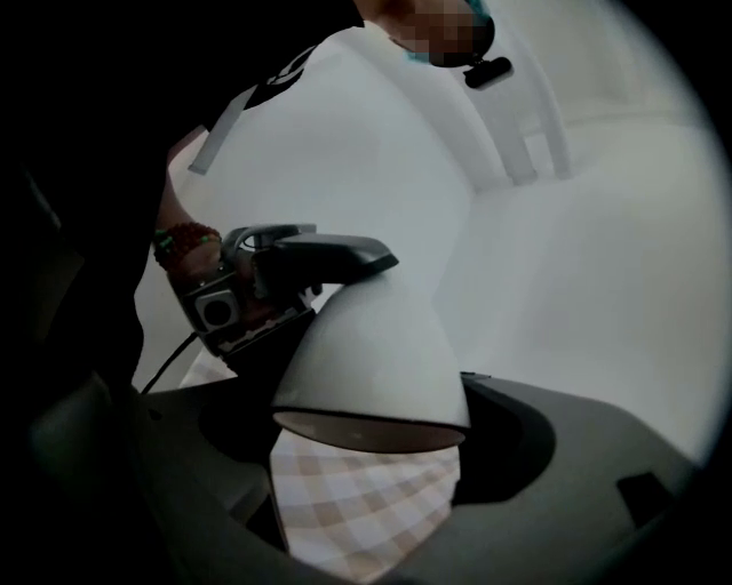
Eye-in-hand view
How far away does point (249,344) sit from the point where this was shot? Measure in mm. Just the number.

118

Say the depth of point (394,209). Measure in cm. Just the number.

59.2

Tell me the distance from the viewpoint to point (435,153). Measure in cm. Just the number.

65.0

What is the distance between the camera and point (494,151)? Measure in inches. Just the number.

22.5

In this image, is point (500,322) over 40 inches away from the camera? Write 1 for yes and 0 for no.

0

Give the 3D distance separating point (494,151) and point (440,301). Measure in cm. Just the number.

77.6

